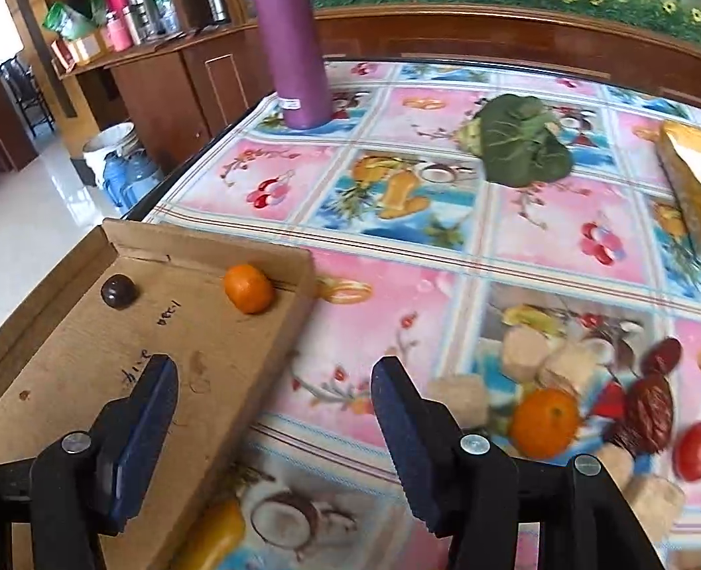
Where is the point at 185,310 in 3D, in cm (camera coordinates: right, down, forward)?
(-11.3, 1.9, 26.4)

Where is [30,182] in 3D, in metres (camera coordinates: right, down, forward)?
(-2.383, -0.759, 2.296)

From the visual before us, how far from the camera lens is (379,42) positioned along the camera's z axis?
1.101 m

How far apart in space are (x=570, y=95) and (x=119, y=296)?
525 mm

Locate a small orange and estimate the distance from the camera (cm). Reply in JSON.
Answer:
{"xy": [249, 288], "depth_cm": 24.6}

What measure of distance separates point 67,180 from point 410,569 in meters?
2.878

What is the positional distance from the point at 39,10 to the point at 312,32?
74.96 inches

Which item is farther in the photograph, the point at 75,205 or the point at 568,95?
the point at 75,205

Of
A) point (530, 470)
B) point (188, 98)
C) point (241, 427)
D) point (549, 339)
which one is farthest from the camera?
point (188, 98)

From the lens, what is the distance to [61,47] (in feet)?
4.197

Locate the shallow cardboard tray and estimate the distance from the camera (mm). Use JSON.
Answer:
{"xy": [59, 395], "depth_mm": 217}

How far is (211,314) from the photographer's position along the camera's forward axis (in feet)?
0.854

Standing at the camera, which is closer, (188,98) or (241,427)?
(241,427)

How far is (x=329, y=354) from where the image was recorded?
9.35 inches

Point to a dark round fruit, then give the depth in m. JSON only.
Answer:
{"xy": [119, 291], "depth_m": 0.264}

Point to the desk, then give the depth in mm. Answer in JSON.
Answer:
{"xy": [411, 210], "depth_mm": 318}

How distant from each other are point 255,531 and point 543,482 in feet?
0.484

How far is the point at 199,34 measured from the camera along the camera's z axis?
119.1cm

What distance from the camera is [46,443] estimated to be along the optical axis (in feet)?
0.631

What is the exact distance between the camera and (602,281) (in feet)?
0.807

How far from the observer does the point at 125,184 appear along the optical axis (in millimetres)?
1421
